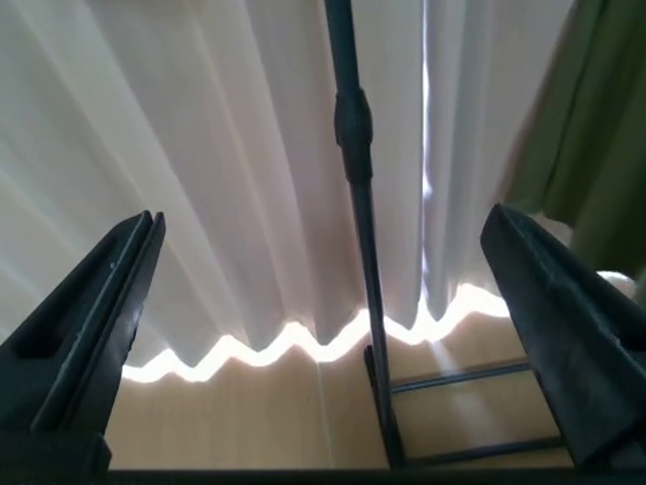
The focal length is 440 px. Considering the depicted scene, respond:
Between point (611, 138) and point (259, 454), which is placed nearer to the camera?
point (611, 138)

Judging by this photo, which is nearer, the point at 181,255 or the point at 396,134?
the point at 396,134

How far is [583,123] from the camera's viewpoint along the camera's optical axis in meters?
0.584

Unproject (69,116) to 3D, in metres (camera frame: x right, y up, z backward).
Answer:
(-0.361, 0.179, -0.596)

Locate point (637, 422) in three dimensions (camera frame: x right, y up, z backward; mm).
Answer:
(55, -31, -81)

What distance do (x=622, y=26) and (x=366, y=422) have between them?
0.844 meters

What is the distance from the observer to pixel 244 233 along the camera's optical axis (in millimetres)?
836

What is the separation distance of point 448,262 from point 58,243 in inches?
29.93

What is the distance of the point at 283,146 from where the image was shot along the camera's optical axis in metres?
0.660

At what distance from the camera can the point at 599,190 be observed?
566mm

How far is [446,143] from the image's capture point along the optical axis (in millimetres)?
688

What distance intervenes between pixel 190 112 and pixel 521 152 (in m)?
0.515

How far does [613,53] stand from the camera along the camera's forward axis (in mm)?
506

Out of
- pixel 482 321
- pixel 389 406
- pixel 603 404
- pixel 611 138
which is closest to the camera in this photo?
pixel 603 404

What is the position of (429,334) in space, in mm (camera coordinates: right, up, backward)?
(257, -225, -1101)

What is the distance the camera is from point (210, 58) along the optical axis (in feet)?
1.916

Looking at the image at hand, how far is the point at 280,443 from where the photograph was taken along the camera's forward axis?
3.288ft

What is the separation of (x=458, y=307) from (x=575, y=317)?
3.503ft

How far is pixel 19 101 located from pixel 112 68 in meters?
0.153

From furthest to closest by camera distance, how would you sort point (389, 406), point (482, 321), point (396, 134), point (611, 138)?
point (482, 321) > point (389, 406) > point (396, 134) > point (611, 138)

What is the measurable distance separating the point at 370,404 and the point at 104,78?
85.0 centimetres

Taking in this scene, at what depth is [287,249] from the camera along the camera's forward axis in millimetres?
890

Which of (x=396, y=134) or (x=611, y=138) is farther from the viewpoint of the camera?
(x=396, y=134)
